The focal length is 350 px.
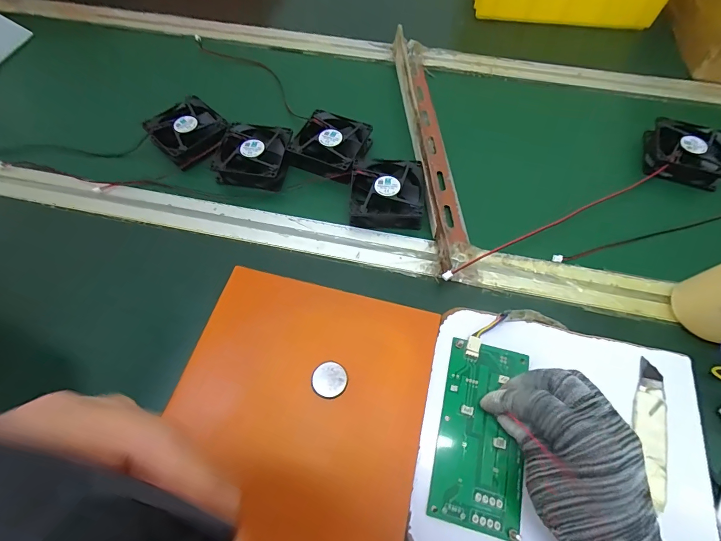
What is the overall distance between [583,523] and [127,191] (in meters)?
0.520

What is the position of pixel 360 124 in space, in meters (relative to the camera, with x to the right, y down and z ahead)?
(0.000, -0.177, 0.431)

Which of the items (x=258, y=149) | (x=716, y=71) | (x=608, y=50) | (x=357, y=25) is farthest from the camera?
(x=357, y=25)

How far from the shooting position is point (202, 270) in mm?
649

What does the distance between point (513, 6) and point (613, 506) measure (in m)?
0.666

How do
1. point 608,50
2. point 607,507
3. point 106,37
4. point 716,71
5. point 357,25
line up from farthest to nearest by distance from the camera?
point 106,37 > point 357,25 > point 608,50 > point 716,71 > point 607,507

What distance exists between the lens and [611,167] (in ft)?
1.604

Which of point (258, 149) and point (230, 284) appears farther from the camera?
point (258, 149)

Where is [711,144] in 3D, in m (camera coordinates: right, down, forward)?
(0.420, -0.151, 0.423)

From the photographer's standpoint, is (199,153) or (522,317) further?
(199,153)

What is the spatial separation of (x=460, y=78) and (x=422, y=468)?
50.6cm

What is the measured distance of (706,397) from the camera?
28.8 cm

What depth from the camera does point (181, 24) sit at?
0.574 metres

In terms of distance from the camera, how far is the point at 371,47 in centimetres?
55.1

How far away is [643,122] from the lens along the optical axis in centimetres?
48.1

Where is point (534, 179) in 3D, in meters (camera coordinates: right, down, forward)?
(0.255, -0.133, 0.516)

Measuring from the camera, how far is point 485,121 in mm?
512

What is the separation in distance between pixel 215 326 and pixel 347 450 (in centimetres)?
15.4

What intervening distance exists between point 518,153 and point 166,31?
1.921ft

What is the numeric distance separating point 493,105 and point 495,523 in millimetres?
503

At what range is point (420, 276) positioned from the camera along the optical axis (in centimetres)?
36.3

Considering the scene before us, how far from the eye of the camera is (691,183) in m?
0.418

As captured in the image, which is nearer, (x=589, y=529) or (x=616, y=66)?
(x=589, y=529)
